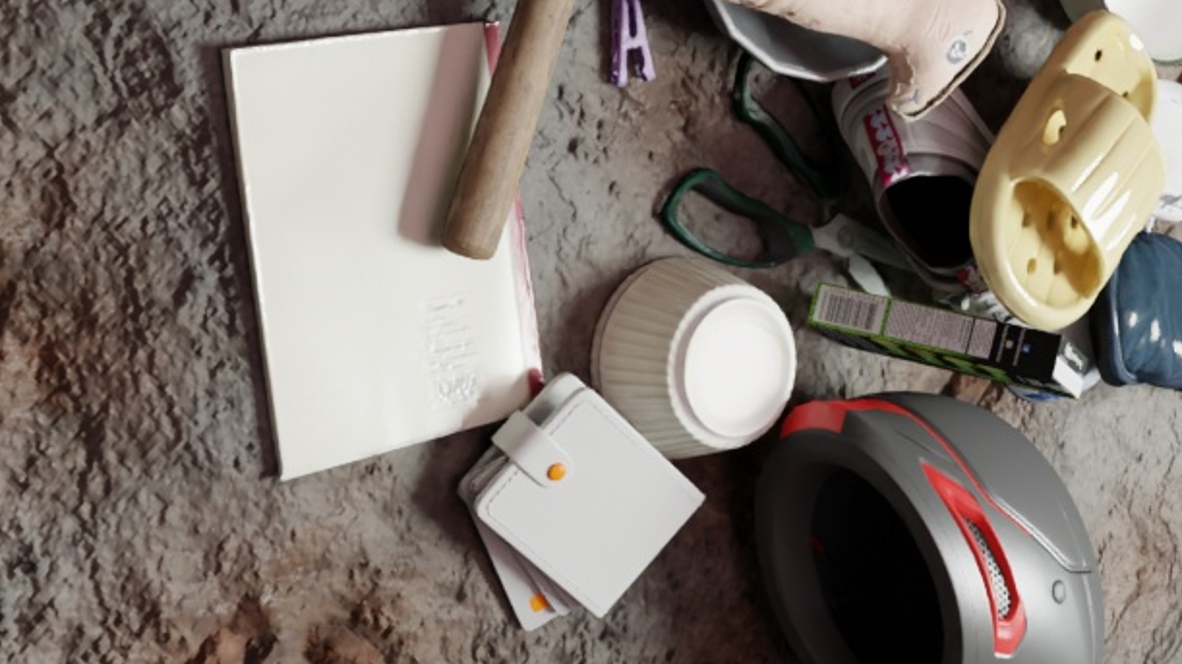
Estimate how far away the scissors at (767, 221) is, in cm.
107.2
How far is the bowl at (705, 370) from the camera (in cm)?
98.7
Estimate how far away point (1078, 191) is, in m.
1.009
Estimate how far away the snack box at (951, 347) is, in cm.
103.6
